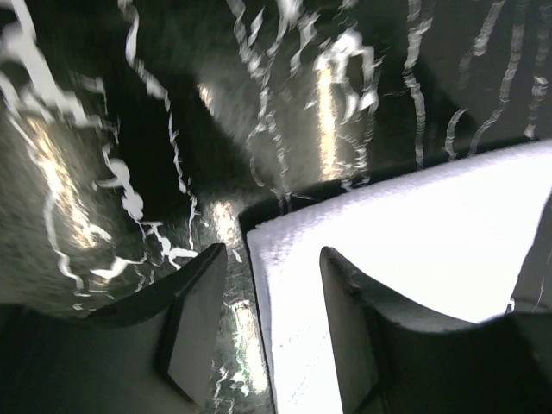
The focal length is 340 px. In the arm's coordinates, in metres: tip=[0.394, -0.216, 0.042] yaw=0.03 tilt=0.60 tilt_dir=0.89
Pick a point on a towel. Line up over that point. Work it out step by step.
Towel: at (443, 233)
Where the gripper would land: (246, 221)
Error right in the picture ≈ 0.143 m
Error up in the picture ≈ -0.032 m
Picture right, in the arm's axes = (cos(yaw), sin(yaw)) = (cos(0.03), sin(0.03)) = (1.000, 0.030)
Picture up, in the arm's axes = (-sin(yaw), cos(yaw)) = (-0.030, 1.000)
Move = error right × picture right + error up × picture up = 0.143 × (1.000, 0.030) + (-0.032) × (-0.030, 1.000) = (0.144, -0.028) m
Target = tip + move = (0.394, -0.216) + (0.144, -0.028) = (0.538, -0.244) m
Distance to move = √(0.144² + (-0.028)²) = 0.147 m
Lined up to begin with (within 0.02 m)? 0.147 ≥ 0.02, so no
